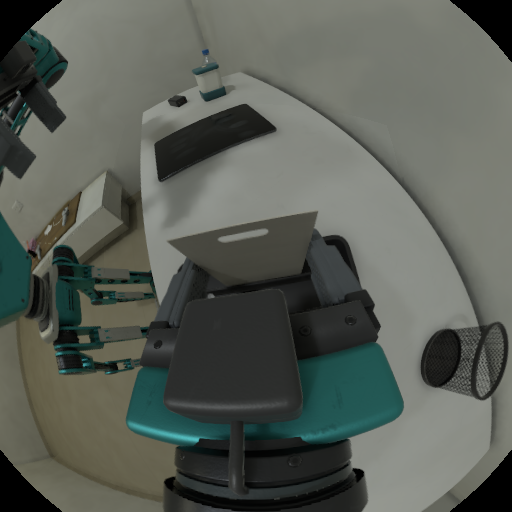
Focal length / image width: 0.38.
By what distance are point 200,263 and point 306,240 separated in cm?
7.9

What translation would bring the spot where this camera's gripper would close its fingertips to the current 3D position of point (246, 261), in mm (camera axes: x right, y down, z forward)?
(-6, 6, -8)

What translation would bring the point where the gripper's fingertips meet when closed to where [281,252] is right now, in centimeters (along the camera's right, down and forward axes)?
(2.1, -0.1, -1.5)

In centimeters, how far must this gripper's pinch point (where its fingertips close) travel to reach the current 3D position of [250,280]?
5.7

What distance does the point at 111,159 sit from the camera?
1.003 metres

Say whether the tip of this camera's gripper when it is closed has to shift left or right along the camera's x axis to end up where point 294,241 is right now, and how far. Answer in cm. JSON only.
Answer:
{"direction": "right", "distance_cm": 2.8}

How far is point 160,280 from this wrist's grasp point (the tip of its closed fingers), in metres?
0.162

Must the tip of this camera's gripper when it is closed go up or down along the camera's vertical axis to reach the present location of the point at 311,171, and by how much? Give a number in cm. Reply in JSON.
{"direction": "up", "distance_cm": 13.0}

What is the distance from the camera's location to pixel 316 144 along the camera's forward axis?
0.975 ft

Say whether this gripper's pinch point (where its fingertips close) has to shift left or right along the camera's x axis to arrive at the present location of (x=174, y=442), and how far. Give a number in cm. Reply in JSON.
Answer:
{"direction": "left", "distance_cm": 2.4}

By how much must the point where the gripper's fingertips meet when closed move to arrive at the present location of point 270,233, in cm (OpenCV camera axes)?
(1.0, -1.1, -4.6)

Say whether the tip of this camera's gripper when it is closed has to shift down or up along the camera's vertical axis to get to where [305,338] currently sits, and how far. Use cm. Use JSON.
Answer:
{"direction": "down", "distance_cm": 3.1}

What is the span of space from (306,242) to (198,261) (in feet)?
0.257

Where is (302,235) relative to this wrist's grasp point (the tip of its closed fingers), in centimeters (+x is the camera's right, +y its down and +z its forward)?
(3.1, -1.1, -3.8)

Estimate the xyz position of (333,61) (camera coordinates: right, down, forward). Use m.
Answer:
(0.142, -0.357, 0.204)

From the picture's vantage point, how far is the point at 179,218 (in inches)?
10.94

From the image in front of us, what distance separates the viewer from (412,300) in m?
0.187

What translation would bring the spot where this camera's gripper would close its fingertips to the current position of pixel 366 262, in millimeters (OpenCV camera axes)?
(140, 10, 56)

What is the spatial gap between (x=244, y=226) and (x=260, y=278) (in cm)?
11.3

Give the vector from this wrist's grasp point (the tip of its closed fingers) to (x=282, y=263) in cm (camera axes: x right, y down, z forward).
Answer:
(2.5, 0.9, 1.0)
